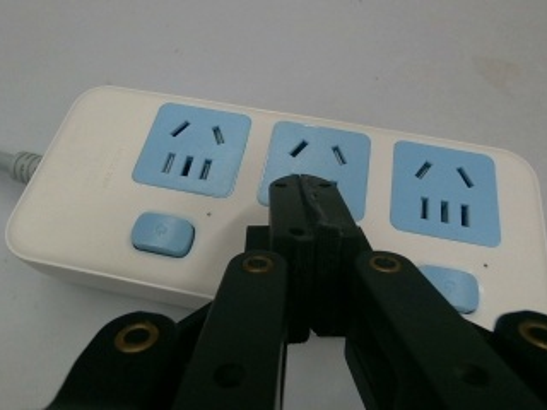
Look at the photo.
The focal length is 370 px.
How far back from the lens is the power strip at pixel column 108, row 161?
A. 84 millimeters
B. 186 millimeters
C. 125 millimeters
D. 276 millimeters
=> C
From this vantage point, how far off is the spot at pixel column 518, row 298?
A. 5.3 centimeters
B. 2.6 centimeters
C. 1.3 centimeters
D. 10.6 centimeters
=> D
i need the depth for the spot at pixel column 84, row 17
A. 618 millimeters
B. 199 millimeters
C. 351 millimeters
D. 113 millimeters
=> B
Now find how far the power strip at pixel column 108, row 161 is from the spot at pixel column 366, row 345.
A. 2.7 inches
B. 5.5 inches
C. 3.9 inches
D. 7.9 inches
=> C
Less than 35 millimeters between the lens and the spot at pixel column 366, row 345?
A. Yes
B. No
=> B
